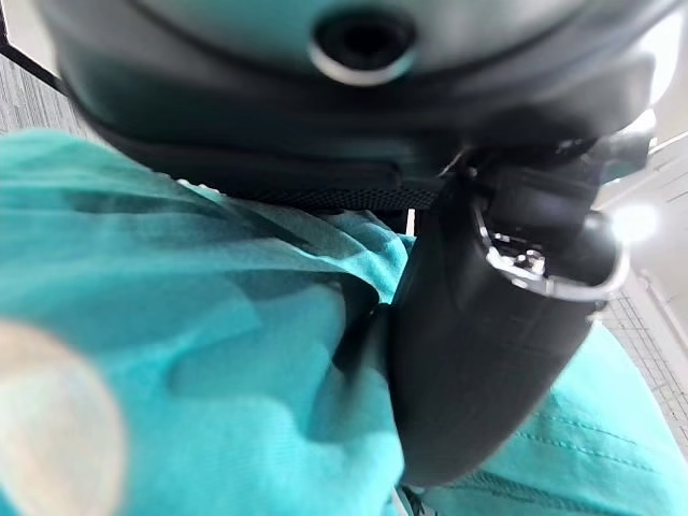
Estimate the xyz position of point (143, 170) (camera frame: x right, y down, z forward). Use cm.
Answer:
(-5.1, -2.4, 7.7)

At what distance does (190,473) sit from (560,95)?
0.076 m

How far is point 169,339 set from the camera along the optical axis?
0.055m

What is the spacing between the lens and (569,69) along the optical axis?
42mm

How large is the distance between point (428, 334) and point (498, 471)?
0.167ft

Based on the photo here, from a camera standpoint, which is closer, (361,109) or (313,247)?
(361,109)

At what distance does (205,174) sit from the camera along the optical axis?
0.065 m

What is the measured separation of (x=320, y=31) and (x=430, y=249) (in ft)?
0.124

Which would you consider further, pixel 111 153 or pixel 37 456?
pixel 111 153

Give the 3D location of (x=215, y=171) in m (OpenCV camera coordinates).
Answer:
(-0.028, -0.019, 0.064)

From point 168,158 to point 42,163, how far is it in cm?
3.7

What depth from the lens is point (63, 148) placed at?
0.256ft

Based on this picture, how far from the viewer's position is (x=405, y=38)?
0.041 metres

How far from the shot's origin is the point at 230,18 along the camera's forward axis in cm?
3.9

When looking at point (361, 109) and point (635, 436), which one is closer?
point (361, 109)

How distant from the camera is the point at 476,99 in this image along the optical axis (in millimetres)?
46

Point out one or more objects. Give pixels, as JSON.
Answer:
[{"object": "teal cloth", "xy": [192, 364]}]

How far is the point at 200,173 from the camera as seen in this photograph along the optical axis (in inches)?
2.54
